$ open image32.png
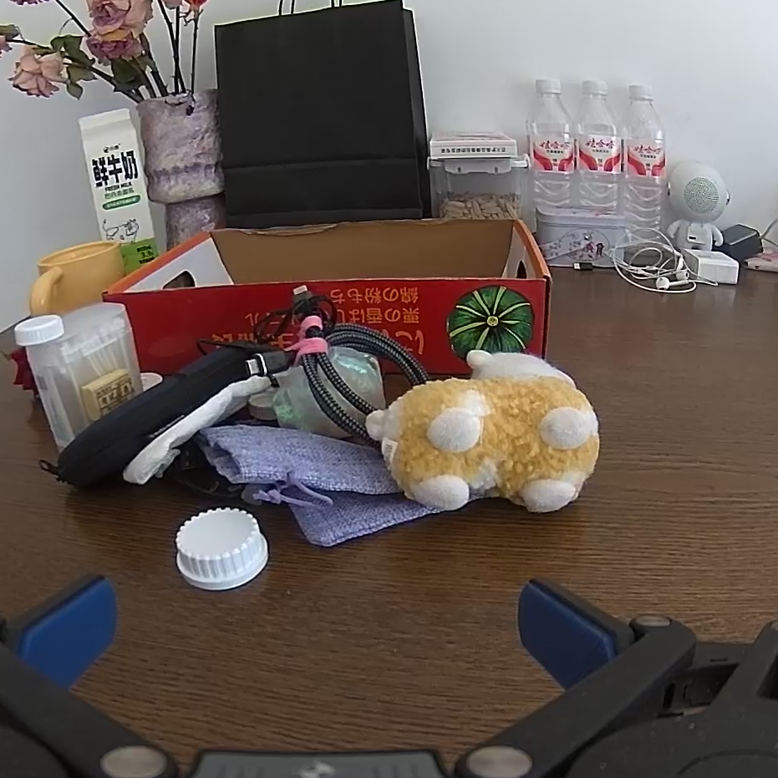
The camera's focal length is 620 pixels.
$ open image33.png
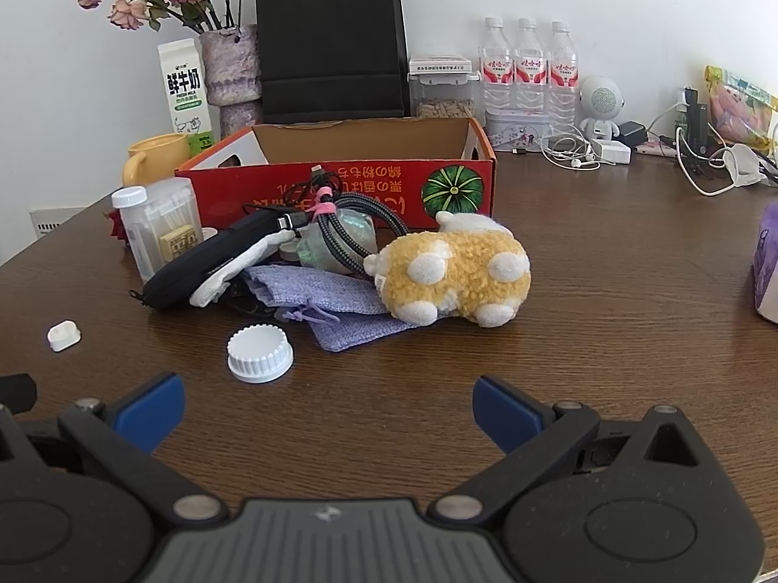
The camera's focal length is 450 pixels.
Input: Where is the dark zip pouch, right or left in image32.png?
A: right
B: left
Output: B: left
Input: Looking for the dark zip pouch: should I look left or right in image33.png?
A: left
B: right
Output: A: left
